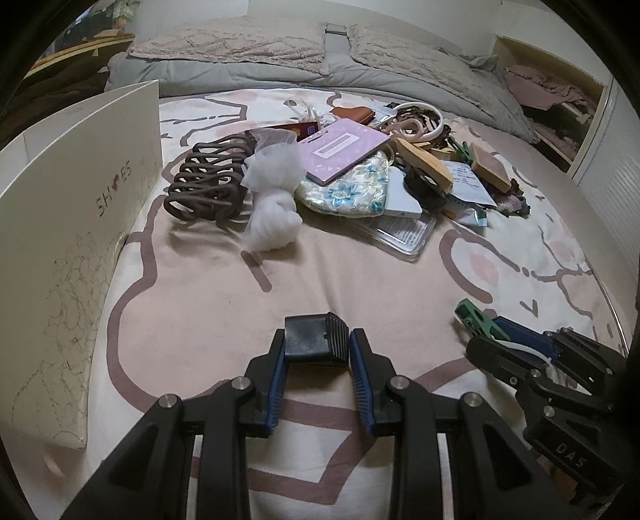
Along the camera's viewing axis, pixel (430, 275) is 17.0 cm out.
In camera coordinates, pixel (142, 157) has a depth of 17.0 cm.
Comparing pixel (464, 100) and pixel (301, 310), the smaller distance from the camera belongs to pixel (301, 310).
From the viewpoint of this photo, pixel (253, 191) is 15.8 cm away.
